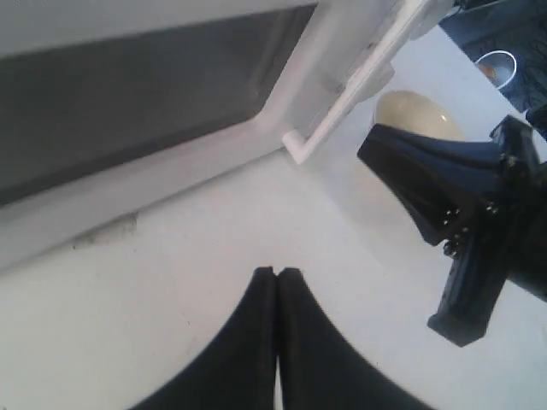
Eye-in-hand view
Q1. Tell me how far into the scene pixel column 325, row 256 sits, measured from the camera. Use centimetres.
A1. ~41.9 cm

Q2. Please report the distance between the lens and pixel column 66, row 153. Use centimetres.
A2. ~26.5 cm

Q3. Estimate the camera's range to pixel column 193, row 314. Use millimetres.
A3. ~345 mm

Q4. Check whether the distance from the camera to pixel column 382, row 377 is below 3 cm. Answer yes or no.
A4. No

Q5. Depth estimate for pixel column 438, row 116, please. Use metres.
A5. ~0.517 m

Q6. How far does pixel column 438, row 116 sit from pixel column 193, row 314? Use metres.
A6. ~0.370 m

